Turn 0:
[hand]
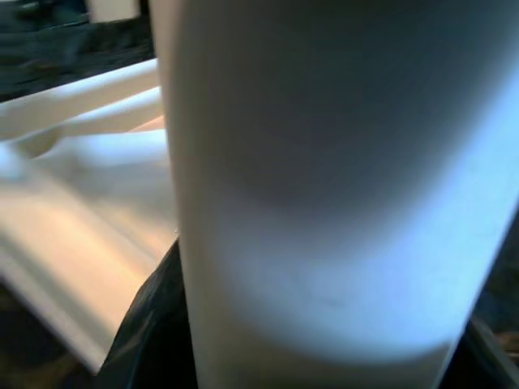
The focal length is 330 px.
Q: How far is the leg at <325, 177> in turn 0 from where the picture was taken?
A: 0.045 m
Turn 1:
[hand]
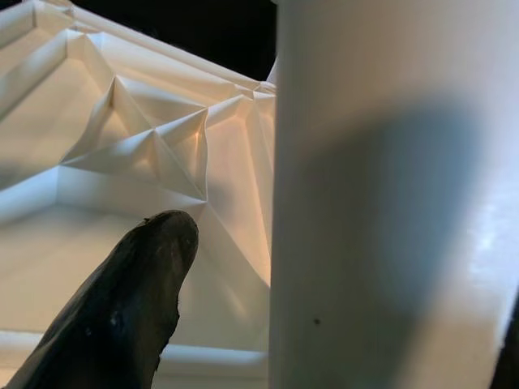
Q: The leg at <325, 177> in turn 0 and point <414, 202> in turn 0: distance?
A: 0.013 m
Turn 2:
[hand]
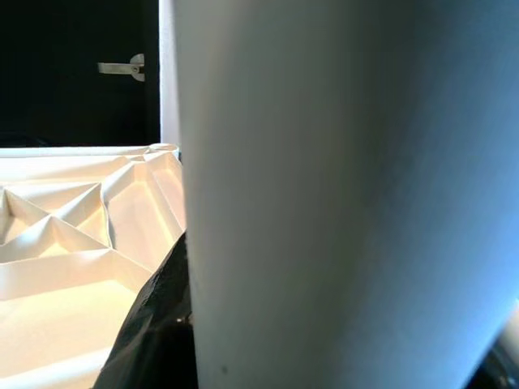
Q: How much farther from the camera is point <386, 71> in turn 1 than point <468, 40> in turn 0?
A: 0.023 m
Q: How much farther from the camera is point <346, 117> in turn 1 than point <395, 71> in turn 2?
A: 0.021 m
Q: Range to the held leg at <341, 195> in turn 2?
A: 0.050 m
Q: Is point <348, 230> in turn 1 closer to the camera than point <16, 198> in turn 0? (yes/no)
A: yes
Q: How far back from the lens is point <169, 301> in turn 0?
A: 0.061 m
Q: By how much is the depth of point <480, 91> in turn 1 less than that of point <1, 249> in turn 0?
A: 0.107 m
